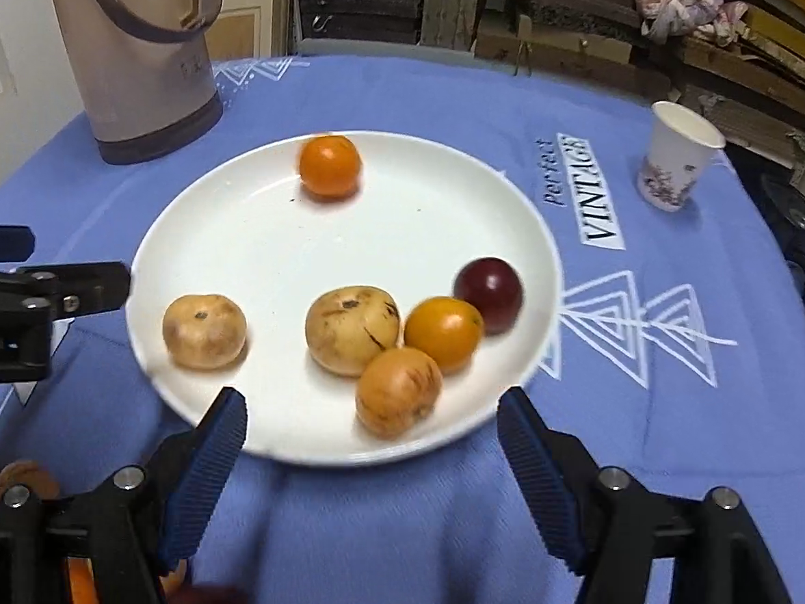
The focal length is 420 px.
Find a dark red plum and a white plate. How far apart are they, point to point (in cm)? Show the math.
Dark red plum: pixel (488, 294), depth ~ 20.9 cm
White plate: pixel (254, 247), depth ~ 28.3 cm
Gap across the image ~ 14.4 cm
Depth gap = 28.3 - 20.9 = 7.4 cm
Total distance = sqrt(gap across the image**2 + depth gap**2) = sqrt(14.4**2 + 7.4**2) = 16.2 cm
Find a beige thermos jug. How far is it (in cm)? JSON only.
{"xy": [138, 8], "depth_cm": 27.1}
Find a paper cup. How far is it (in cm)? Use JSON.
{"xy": [676, 155], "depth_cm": 27.4}
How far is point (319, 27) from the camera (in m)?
1.177
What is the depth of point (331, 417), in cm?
19.9
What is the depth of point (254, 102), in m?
0.448
